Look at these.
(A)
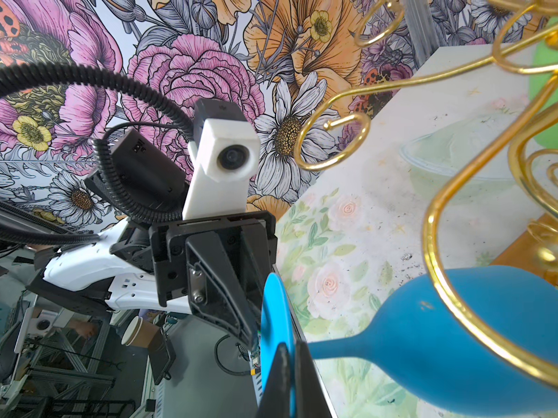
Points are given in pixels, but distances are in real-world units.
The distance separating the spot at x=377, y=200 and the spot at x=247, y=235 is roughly 40.8 cm.
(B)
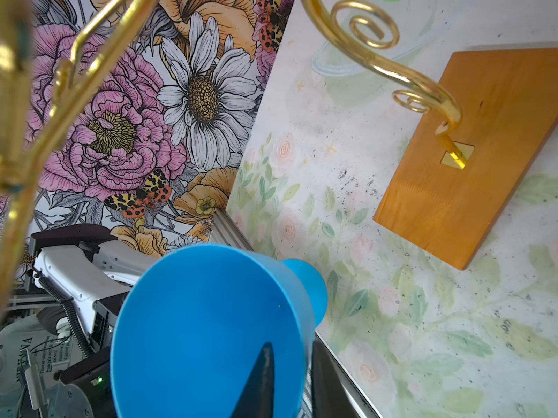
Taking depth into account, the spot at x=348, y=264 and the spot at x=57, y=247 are 46.7 cm apart.
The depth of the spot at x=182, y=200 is 72.3 cm.
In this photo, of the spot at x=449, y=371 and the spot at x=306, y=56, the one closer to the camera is the spot at x=449, y=371.
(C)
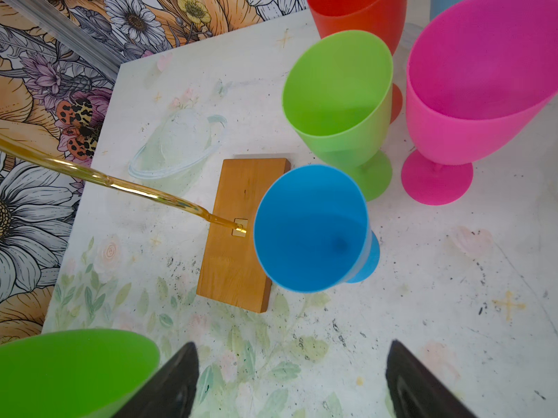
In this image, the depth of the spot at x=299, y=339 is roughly 30.2 cm.
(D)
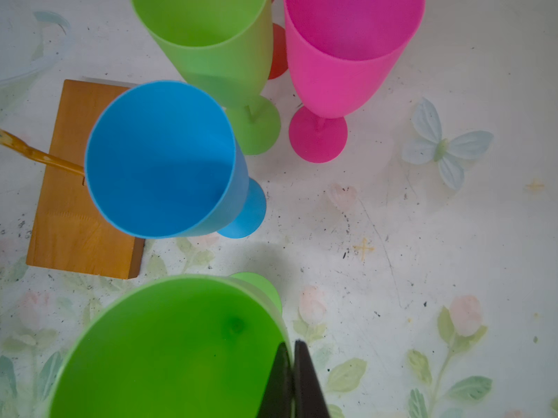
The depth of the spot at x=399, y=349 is 26.3 cm.
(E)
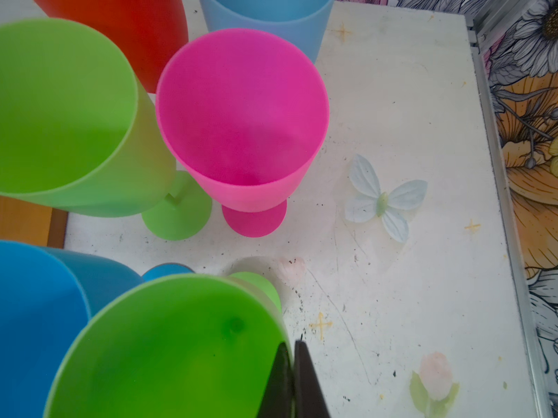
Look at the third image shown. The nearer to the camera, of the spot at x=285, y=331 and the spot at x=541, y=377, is the spot at x=541, y=377.
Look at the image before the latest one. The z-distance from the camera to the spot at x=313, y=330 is 27.2 cm.
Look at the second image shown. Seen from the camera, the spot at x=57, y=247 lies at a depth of 39.3 cm.
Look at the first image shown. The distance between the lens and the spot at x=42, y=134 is 53.6 cm.
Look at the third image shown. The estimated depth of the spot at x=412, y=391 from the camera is 6.7 cm.
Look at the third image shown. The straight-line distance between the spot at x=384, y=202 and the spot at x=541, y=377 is 21.2 cm.
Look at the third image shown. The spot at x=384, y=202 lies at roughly 29.5 cm from the camera.
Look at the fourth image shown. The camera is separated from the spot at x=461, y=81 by 30.1 cm.
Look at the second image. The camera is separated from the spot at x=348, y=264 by 36.9 cm.
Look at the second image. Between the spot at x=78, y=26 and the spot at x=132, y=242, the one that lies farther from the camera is the spot at x=132, y=242.
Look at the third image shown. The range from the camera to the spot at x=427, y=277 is 25.4 cm.
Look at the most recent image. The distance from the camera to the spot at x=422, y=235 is 28.1 cm.
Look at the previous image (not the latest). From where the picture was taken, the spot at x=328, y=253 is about 28.2 cm away.
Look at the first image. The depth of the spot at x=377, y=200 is 50.7 cm.
